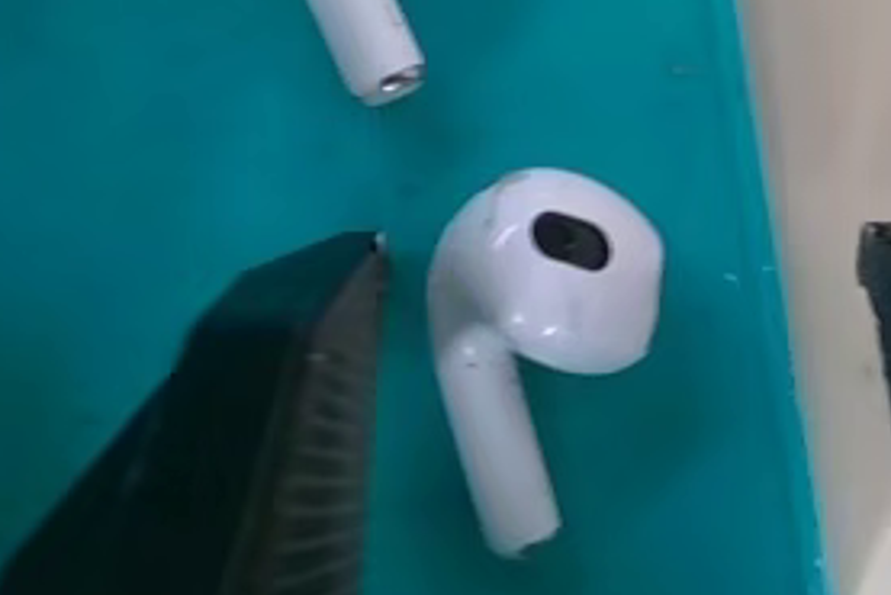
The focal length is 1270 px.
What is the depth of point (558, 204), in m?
0.10
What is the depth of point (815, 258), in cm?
11.4
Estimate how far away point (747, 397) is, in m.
0.11
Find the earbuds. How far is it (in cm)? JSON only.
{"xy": [535, 297], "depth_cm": 9.7}
